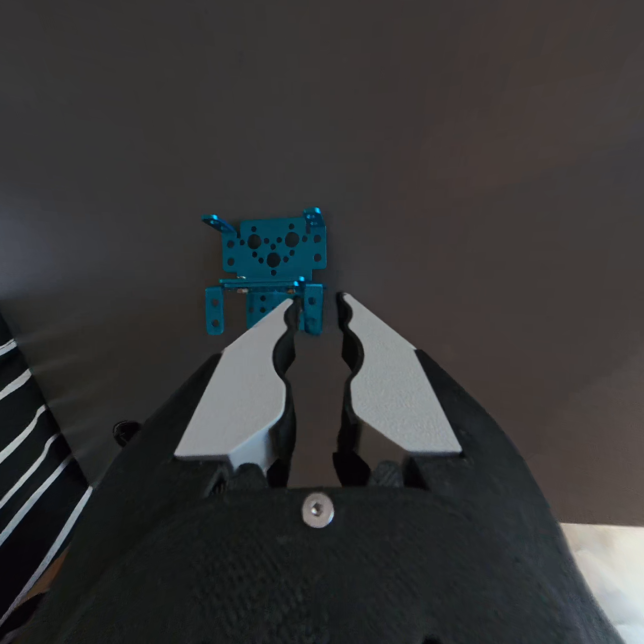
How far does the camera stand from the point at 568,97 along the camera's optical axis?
11.9 cm

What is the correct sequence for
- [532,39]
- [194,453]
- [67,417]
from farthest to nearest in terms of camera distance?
[67,417], [532,39], [194,453]

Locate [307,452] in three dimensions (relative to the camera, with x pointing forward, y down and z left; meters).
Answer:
(0.211, 0.102, 0.011)

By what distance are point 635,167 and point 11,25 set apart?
29.9cm

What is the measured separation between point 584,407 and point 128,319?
30.5cm

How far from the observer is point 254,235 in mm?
147

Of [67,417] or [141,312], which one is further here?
[67,417]

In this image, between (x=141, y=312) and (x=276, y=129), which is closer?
(x=276, y=129)

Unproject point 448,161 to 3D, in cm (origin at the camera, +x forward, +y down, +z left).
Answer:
(13.2, -7.8, -6.2)

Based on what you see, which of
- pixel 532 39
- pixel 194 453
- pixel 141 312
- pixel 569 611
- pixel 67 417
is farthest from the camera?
pixel 67 417

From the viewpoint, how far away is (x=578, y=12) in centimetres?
10.8

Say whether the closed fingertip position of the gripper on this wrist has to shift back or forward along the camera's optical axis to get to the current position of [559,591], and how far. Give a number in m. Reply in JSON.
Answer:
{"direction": "back", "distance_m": 0.109}

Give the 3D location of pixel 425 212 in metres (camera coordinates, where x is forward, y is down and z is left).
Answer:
(0.141, -0.057, -0.054)

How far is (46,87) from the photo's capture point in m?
0.134

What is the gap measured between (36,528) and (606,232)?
1.363ft

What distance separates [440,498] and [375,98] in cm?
15.5

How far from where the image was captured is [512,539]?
49mm

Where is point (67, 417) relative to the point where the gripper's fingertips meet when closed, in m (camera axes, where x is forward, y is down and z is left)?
(0.064, 0.090, 0.203)

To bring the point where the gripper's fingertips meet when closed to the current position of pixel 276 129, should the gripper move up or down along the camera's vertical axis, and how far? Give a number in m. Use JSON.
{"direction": "up", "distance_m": 0.082}

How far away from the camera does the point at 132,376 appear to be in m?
0.197

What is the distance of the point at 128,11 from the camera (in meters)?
0.121

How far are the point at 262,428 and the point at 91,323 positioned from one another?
0.184 meters

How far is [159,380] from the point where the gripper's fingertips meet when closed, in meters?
0.136

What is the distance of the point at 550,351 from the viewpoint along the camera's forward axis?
16.3cm

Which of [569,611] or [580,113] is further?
[580,113]

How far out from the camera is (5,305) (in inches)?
7.20

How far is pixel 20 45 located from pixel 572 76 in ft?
0.829
